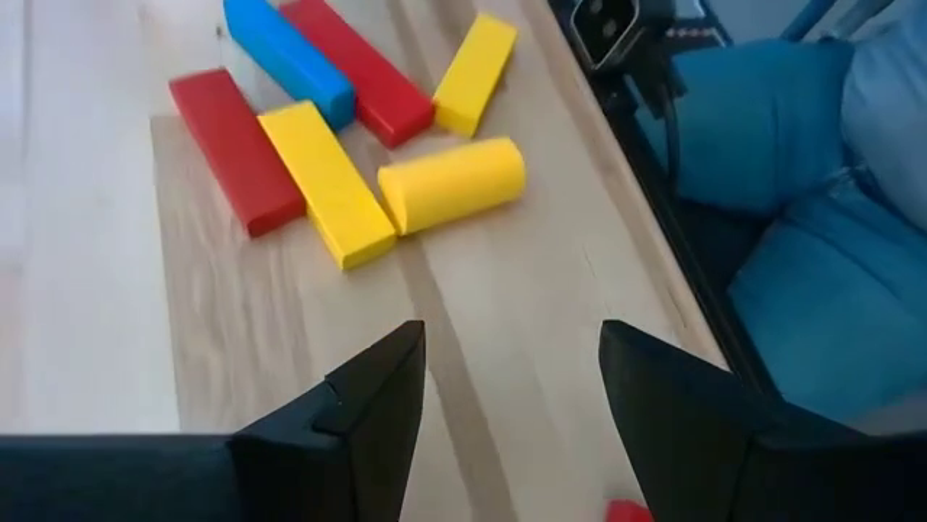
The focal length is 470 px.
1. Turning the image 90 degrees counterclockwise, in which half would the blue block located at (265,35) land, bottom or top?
bottom
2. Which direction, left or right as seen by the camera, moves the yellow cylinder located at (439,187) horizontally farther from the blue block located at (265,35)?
right
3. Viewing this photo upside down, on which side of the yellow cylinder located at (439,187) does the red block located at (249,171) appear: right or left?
right
